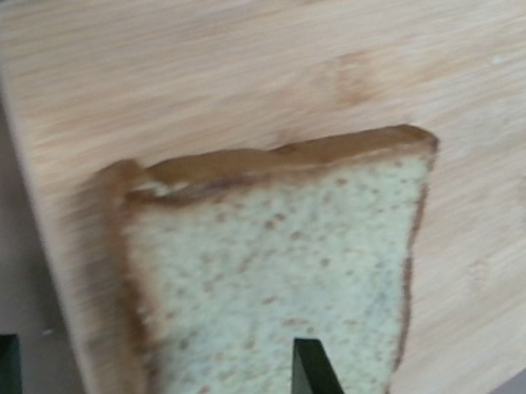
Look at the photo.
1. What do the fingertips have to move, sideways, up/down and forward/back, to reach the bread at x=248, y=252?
2.6 cm right; 2.8 cm up; 1.2 cm forward.
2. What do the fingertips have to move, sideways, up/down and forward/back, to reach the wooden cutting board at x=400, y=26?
8.1 cm right; 9.8 cm up; 4.6 cm forward.
